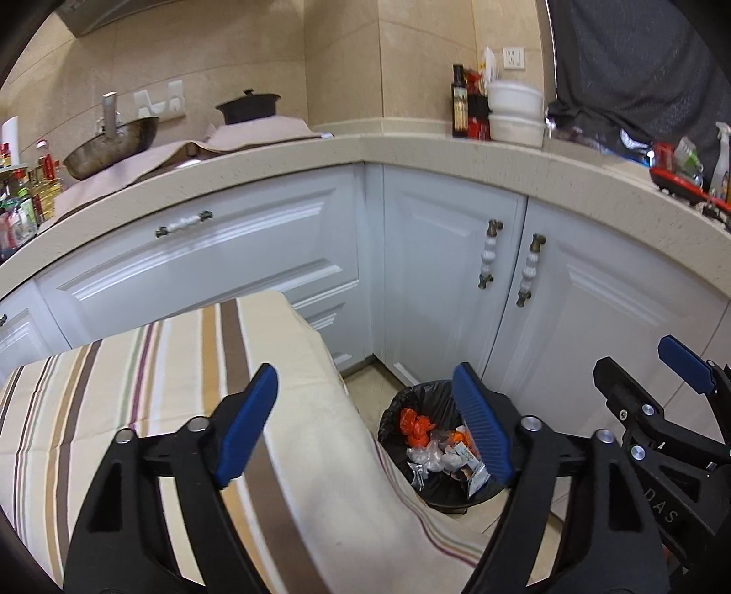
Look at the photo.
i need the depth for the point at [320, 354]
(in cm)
roughly 32.2 cm

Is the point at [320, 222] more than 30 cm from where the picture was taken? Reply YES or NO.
YES

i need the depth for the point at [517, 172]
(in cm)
roughly 30.7 cm

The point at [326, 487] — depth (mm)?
roughly 184 mm

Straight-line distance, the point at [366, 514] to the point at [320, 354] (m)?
roughly 0.191 m

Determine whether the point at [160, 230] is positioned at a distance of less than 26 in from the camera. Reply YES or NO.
YES

